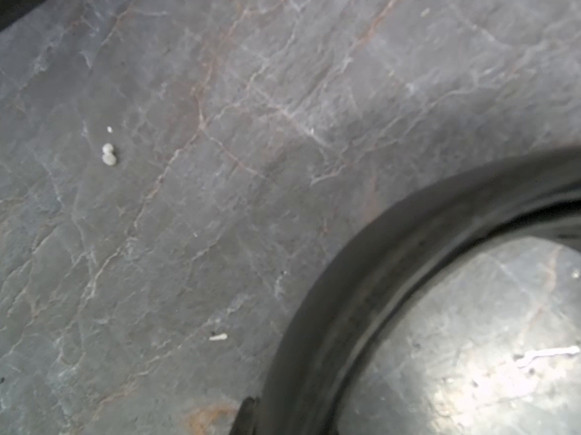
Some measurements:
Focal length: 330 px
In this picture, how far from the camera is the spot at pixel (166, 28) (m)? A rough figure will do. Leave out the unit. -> 0.10
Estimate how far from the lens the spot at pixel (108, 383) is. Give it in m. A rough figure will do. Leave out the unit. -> 0.11
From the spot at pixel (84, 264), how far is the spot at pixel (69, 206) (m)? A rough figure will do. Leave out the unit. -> 0.02
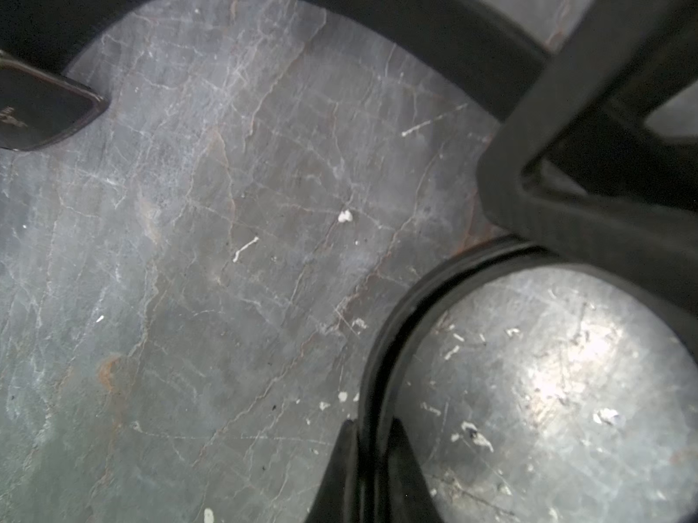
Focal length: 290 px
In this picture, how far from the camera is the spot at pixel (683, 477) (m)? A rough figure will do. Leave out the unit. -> 0.08
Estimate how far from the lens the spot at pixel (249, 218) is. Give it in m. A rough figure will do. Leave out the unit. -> 0.13
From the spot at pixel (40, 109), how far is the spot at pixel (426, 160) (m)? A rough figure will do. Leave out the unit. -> 0.17
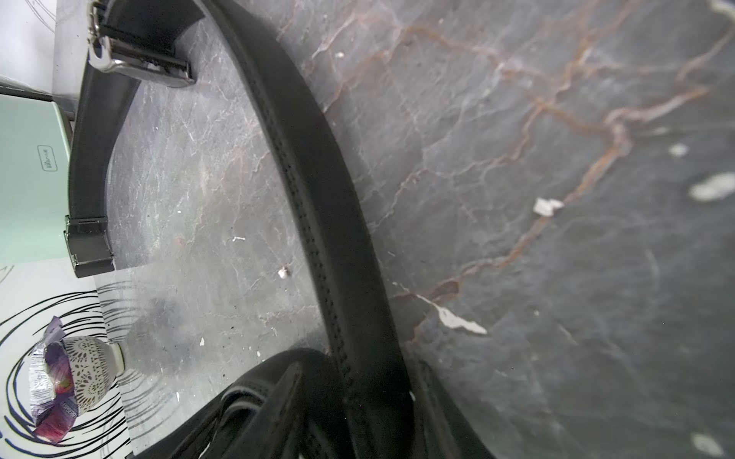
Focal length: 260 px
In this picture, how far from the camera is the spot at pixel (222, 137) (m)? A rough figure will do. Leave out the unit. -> 0.14
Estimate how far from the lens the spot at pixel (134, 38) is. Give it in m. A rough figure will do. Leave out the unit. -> 0.14
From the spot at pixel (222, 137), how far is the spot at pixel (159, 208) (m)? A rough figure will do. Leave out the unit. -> 0.12
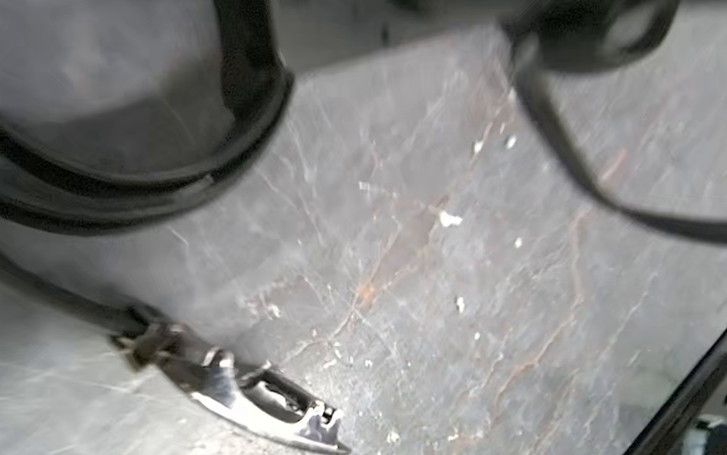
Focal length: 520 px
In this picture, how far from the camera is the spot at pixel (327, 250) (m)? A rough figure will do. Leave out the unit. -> 0.22
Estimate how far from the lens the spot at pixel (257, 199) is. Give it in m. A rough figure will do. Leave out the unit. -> 0.20
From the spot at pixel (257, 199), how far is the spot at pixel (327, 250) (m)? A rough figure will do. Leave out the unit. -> 0.04
